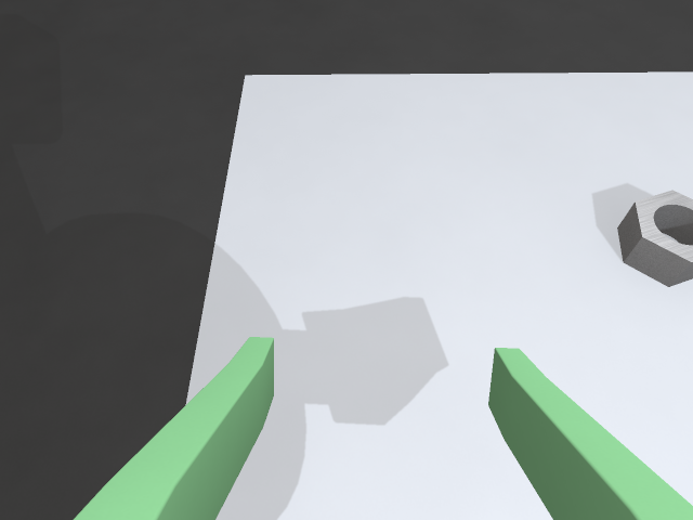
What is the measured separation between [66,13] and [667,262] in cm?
43.5

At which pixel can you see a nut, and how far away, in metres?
(652, 245), 0.233 metres

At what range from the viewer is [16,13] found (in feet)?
1.276

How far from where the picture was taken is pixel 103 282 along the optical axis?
24.5 centimetres

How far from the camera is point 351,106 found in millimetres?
321

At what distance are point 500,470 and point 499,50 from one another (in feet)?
0.935

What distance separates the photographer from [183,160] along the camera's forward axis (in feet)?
0.965

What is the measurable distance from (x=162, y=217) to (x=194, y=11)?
0.207 metres

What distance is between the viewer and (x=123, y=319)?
9.19 inches

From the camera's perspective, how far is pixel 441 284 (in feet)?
0.797

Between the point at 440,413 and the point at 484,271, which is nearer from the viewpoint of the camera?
the point at 440,413

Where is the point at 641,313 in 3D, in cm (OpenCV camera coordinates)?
(13.5, 2.4, 23.3)

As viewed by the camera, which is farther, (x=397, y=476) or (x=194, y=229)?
(x=194, y=229)

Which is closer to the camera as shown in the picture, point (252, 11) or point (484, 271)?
point (484, 271)

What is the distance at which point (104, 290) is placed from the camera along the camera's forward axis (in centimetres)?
24.2

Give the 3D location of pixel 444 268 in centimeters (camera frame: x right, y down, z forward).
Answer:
(4.8, 0.4, 24.8)

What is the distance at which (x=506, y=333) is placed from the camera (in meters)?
0.228

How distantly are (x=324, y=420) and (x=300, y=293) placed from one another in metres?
0.062
